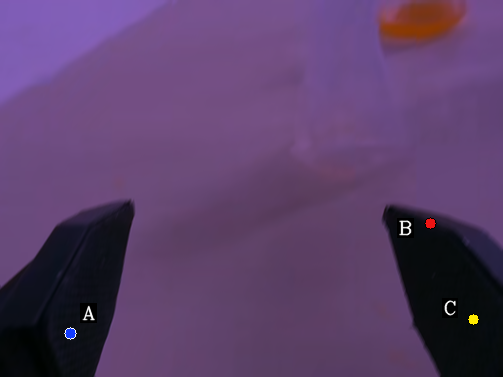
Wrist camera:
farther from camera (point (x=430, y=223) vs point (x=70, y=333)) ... point (x=430, y=223)
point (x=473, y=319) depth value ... 0.067 metres
